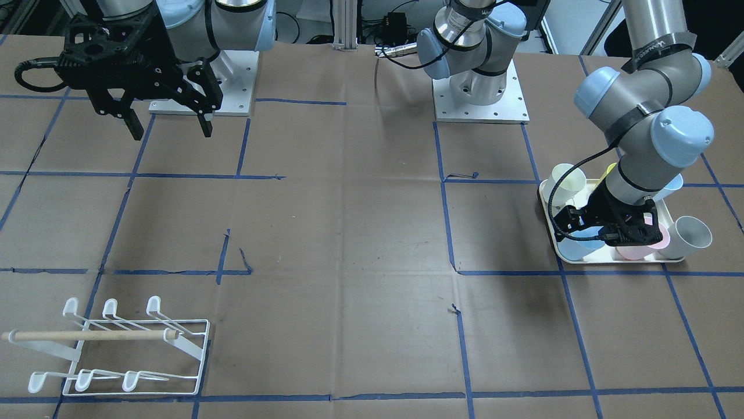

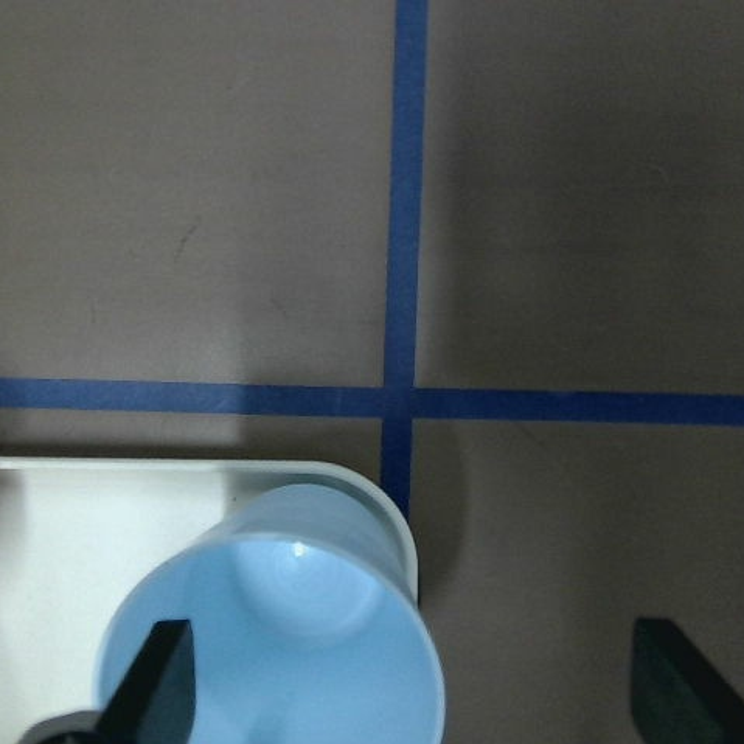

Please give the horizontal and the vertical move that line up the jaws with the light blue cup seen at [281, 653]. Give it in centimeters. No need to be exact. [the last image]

4 centimetres to the left, then 4 centimetres down

